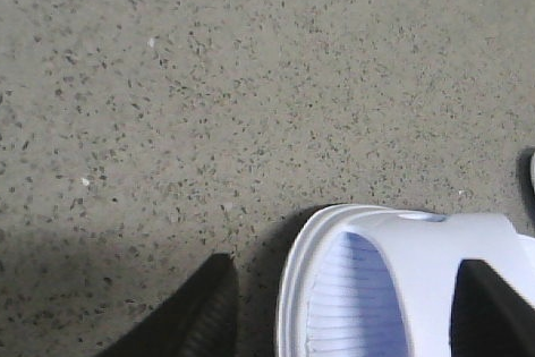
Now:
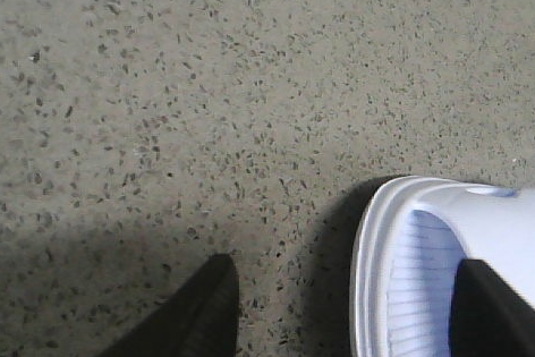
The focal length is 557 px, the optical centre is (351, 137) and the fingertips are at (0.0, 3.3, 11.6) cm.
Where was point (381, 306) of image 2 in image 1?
[301, 316]
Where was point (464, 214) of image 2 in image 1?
[391, 237]
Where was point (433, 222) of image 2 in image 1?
[366, 245]
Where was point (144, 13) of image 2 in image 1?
[99, 62]
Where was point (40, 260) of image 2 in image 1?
out of view
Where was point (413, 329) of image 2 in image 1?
[341, 341]
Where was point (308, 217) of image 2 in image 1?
[247, 239]
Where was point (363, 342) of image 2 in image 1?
[283, 348]
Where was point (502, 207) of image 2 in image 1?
[430, 231]
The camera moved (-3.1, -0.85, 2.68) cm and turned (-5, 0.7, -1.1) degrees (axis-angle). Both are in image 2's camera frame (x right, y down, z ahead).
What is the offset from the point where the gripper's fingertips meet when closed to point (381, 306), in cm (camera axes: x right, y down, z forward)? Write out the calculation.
Match in image 1: (301, 316)
Lens distortion: small
Corrected for the turn = (301, 316) rotated by (5, -0.7, 1.1) degrees = (292, 263)
Disparity in x = 292 - 381 = -89 px
Pixels from centre = 292 - 351 = -59 px
Depth = (focal length · move right - pixels from centre · move ahead) / disparity = (557 · (-3.1) - (-59) · 2.68) / (-89) = (-1726.7 - (-158.12)) / (-89) = -1568.58 / (-89) = 17.6 cm
Right of the camera = (x - centre x) · depth / focal length = (381 - 351) · 17.6 / 557 = 0.9 cm
Down from the camera = (y - centre y) · depth / focal length = (306 - 137) · 17.6 / 557 = 5.3 cm
Offset = (right, down, depth) - fingertips = (0.9, 5.3, 17.6) - (0.0, 3.3, 11.6) = (0.9, 2.0, 6.0) cm
Between the fingers? no
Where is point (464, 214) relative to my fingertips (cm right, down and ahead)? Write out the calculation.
Match in image 1: (391, 237)
Lens distortion: small
Corrected for the turn = (391, 237) rotated by (5, -0.7, 1.1) degrees = (382, 188)
Disparity in x = 382 - 464 = -82 px
Pixels from centre = 382 - 351 = 31 px
Depth = (focal length · move right - pixels from centre · move ahead) / disparity = (557 · (-3.1) - 31 · 2.68) / (-82) = (-1726.7 - 83.08) / (-82) = -1809.78 / (-82) = 22.1 cm
Right of the camera = (x - centre x) · depth / focal length = (464 - 351) · 22.1 / 557 = 4.5 cm
Down from the camera = (y - centre y) · depth / focal length = (214 - 137) · 22.1 / 557 = 3.1 cm
Offset = (right, down, depth) - fingertips = (4.5, 3.1, 22.1) - (0.0, 3.3, 11.6) = (4.5, -0.2, 10.5) cm
Between the fingers? no
